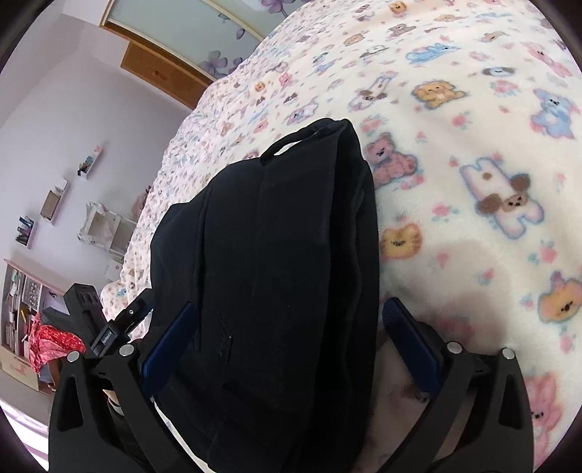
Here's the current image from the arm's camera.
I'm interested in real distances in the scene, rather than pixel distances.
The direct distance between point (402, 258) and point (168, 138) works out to 3303 mm.
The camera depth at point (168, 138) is 2550 mm.
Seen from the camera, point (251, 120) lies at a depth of 321 mm.
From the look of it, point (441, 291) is 76 mm from the camera.
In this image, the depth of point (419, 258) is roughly 88 mm.
